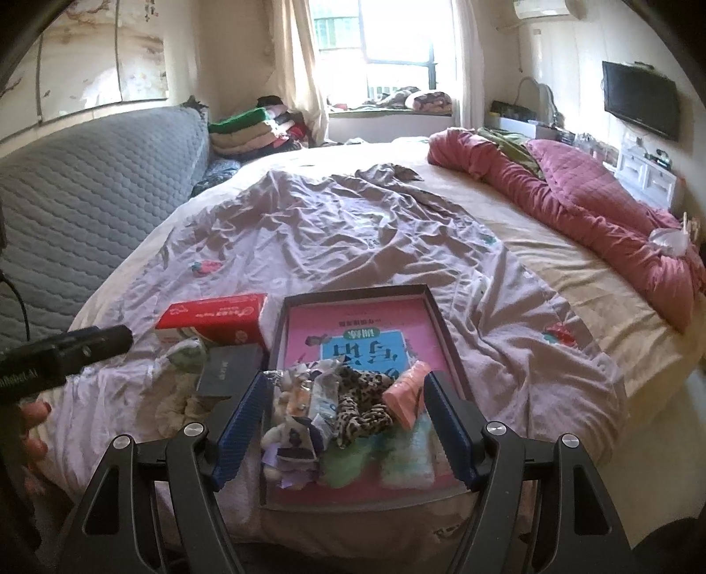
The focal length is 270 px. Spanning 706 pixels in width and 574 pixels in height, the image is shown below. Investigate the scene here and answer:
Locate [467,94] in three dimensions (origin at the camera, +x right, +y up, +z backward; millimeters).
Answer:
(1288, 2247, -2096)

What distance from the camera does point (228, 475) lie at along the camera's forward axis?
6.7 cm

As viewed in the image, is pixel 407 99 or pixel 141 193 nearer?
pixel 141 193

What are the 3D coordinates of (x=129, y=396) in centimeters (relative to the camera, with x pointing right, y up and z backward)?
(-34.5, -14.9, -30.9)

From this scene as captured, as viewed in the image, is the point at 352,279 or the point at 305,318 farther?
the point at 352,279

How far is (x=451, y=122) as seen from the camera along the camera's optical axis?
245.6cm

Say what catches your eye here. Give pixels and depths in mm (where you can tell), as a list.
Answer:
- leopard-print cloth (358,397): 258 mm
- dark-rimmed tray (436,318): 375 mm
- pale pack (406,459): 219 mm
- pink roll (404,393): 242 mm
- grey padded headboard (79,184)

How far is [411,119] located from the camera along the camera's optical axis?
2.46 m

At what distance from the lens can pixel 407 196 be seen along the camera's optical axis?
726 mm

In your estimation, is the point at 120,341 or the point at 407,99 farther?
the point at 407,99

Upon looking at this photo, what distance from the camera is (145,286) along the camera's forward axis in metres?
0.53

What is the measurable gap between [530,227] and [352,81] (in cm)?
331.0

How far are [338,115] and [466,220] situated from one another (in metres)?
2.54

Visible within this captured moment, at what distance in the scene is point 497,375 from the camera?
0.975ft

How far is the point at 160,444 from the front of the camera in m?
0.06

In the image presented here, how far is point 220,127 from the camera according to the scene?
4.934 feet

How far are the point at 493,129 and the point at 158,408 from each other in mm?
3465

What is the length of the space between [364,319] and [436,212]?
1.475 feet
